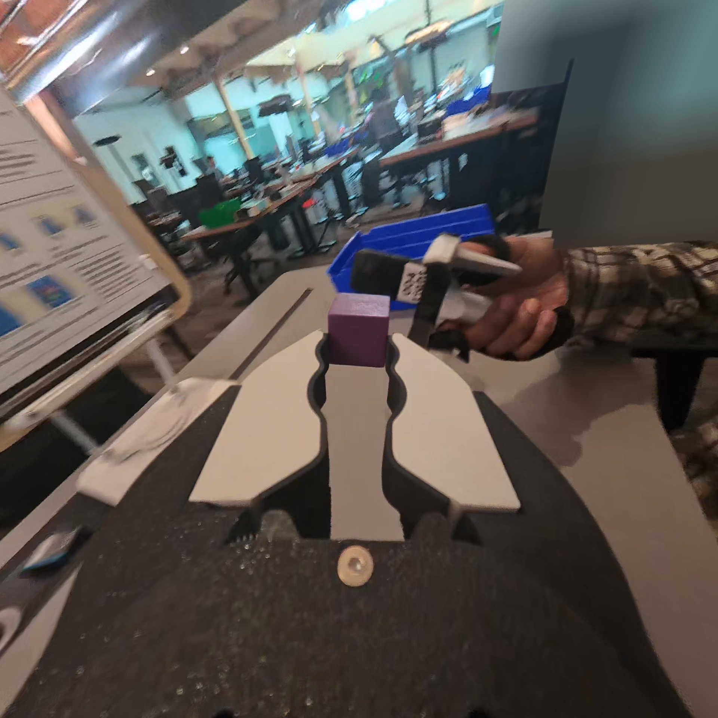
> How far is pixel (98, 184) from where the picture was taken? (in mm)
407 mm
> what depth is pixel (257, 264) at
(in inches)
147.3 in
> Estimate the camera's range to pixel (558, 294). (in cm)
26.3 cm
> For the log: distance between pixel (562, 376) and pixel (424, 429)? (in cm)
35.7 cm
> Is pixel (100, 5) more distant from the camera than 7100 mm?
no
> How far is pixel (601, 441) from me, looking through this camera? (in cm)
28.8 cm
